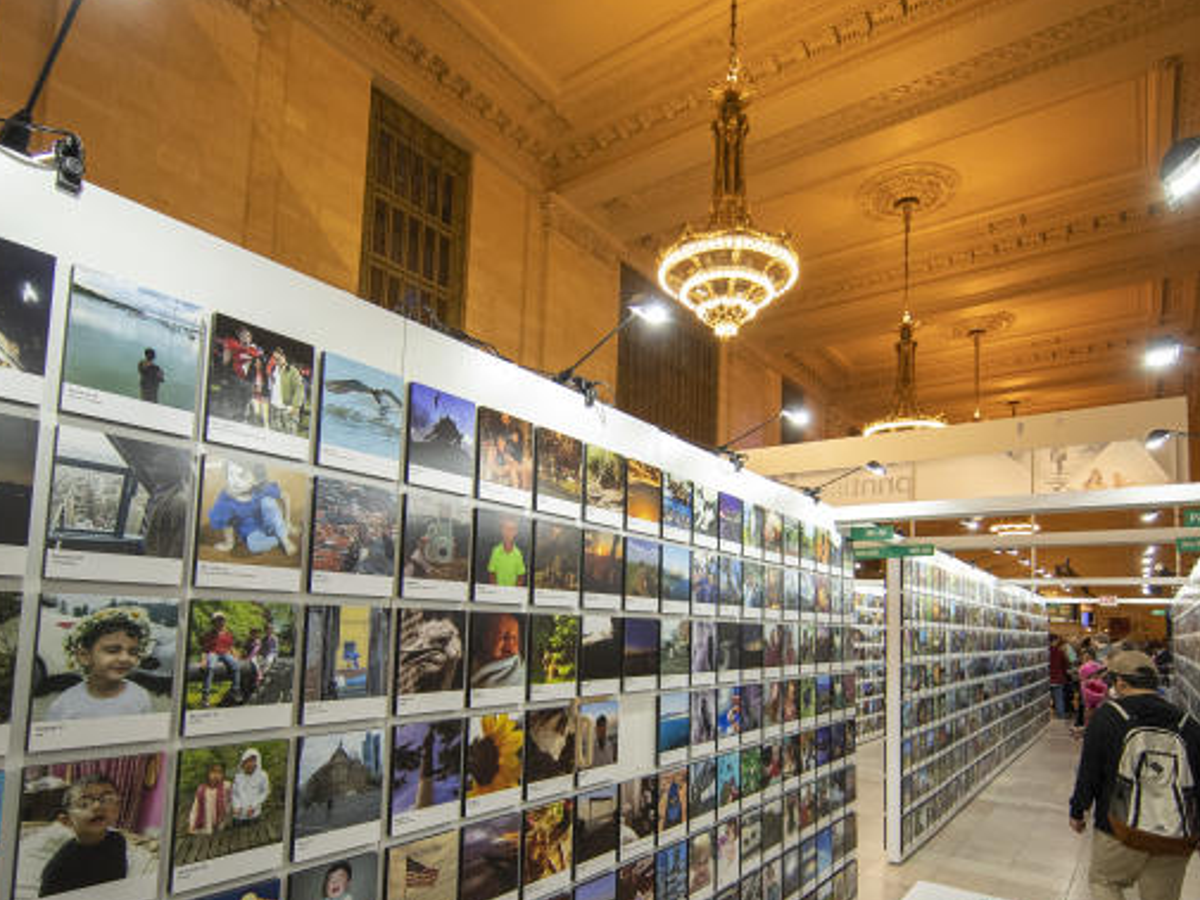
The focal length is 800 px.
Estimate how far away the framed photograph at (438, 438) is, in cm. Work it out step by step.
Opposite edges: (443, 391), (439, 488)
Real span ≈ 28.9 cm
Apparent span = √((443 − 439)² + (488 − 391)²) = 97 px
Distance from the camera = focal length × real span ÷ apparent span = 800 × 28.9 ÷ 97 = 238.4 cm
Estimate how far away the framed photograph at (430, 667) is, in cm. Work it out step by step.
Opposite edges: (430, 610), (430, 711)
Real span ≈ 29.2 cm
Apparent span = 711 − 610 = 101 px
Distance from the camera = focal length × real span ÷ apparent span = 800 × 29.2 ÷ 101 = 231.3 cm
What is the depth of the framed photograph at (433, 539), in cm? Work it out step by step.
Opposite edges: (440, 494), (433, 598)
Real span ≈ 30.5 cm
Apparent span = √((440 − 433)² + (598 − 494)²) = 104 px
Distance from the camera = focal length × real span ÷ apparent span = 800 × 30.5 ÷ 104 = 234.6 cm
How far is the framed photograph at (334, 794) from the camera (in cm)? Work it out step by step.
Opposite edges: (337, 732), (337, 851)
Real span ≈ 30.6 cm
Apparent span = 851 − 732 = 119 px
Distance from the camera = focal length × real span ÷ apparent span = 800 × 30.6 ÷ 119 = 205.7 cm
